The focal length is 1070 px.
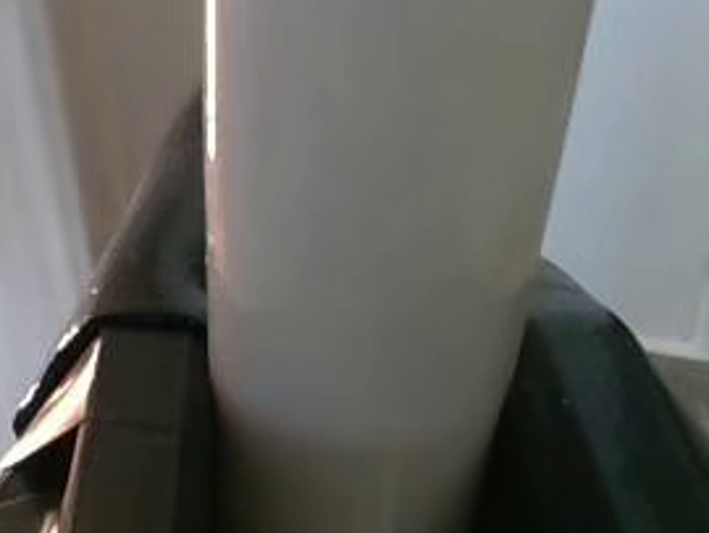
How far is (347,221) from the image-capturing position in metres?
0.061

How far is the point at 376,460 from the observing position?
2.75 inches

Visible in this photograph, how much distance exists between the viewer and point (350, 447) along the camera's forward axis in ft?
0.227

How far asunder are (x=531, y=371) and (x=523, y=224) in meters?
0.010

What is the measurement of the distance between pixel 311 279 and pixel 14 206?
27.88 inches

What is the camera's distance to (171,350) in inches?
2.75

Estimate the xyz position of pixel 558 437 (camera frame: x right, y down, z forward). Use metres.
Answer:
(0.012, 0.010, 0.063)

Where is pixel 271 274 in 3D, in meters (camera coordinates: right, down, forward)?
(-0.005, 0.000, 0.064)

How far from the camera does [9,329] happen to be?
2.641 feet

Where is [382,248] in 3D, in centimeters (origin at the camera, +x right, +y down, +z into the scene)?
(0.2, -0.1, 6.1)

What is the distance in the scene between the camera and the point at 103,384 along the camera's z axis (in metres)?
0.066

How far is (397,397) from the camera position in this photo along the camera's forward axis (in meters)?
0.067

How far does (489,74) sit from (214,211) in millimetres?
19

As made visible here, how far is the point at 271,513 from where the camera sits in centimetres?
7.5

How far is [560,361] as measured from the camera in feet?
0.222
